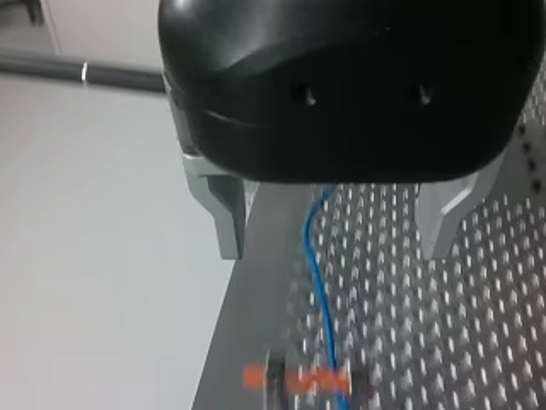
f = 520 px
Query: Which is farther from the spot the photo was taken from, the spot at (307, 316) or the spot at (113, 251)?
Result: the spot at (113, 251)
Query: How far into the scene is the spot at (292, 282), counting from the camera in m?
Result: 0.392 metres
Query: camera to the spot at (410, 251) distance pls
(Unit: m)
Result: 0.416 metres
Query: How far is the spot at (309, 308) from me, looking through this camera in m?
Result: 0.375 metres
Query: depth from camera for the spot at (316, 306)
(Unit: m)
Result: 0.376 metres
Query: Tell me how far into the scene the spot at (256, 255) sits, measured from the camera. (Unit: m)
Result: 0.412 metres
